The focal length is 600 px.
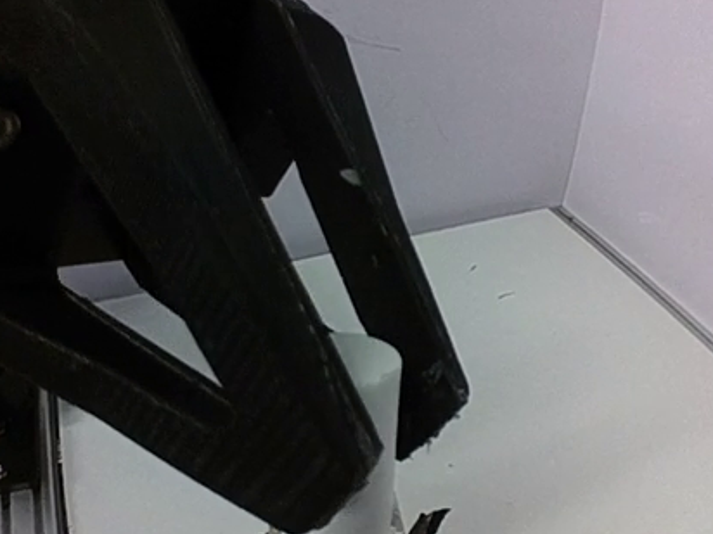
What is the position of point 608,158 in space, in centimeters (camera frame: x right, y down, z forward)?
(37.0, -15.9, 81.4)

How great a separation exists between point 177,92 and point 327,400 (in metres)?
0.037

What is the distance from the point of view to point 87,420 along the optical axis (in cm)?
51.8

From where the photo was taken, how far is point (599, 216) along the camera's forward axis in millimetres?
860

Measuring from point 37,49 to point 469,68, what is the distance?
28.59 inches

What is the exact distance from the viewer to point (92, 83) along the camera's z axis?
0.201 ft

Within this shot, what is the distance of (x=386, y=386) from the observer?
0.228 feet

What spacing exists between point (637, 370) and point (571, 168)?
0.399 m

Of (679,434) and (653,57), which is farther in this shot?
(653,57)

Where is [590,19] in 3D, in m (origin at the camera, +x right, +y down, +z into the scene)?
(0.338, -0.354, 0.762)

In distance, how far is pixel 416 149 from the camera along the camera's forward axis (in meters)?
0.761

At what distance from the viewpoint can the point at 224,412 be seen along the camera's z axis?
6.7 cm

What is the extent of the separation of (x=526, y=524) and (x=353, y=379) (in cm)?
45.9

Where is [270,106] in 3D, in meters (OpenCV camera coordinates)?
(-0.014, -0.026, 0.095)

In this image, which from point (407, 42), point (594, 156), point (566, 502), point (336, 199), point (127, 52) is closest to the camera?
point (127, 52)

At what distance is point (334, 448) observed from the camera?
61 millimetres

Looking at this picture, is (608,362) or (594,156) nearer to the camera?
(608,362)

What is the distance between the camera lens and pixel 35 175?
0.249 ft

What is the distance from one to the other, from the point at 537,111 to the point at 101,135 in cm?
83.0

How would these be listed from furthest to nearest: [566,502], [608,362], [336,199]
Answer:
[608,362] > [566,502] > [336,199]

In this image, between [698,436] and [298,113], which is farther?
[698,436]

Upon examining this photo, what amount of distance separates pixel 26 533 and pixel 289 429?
0.474 meters

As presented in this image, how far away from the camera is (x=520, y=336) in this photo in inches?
25.57
